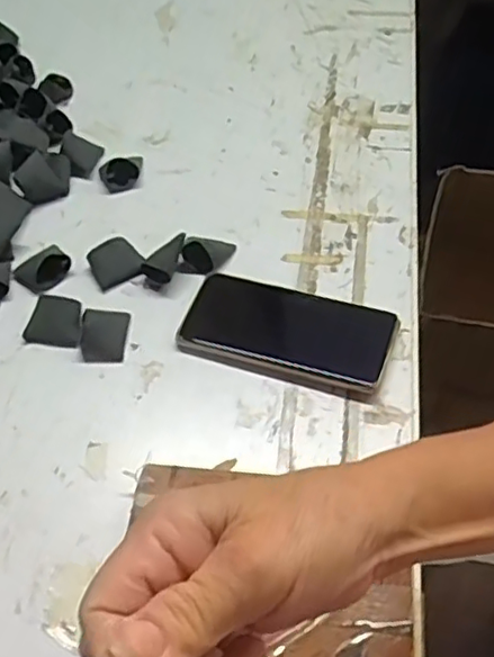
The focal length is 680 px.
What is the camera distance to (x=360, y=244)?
23.09 inches

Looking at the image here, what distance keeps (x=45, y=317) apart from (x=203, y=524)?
1.172 feet

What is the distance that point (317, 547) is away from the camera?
21.8 centimetres

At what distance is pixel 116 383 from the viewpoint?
51.8 cm

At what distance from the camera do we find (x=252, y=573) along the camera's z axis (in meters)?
0.207

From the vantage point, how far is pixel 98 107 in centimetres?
71.9

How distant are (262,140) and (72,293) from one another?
0.252 m

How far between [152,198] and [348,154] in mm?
195

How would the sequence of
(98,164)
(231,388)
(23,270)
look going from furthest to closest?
(98,164) > (23,270) > (231,388)

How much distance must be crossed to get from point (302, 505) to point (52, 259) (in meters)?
0.415

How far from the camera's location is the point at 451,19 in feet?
3.195

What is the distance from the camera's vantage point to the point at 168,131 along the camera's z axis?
70.1cm

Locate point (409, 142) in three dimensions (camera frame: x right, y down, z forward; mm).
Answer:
(162, -186, 666)

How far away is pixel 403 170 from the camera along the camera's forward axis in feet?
2.104

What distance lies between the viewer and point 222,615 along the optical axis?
20.5 centimetres

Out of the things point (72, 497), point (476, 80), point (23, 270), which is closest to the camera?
point (72, 497)

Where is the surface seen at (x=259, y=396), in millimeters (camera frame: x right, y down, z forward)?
(10, 50, 502)

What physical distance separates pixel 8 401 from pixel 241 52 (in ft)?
1.613

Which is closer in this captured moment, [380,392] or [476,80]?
[380,392]

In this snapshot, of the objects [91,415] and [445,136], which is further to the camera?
[445,136]

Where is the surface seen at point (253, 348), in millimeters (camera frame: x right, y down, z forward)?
(6, 15, 512)

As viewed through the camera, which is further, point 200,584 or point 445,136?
point 445,136

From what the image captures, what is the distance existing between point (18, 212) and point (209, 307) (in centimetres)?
21.7
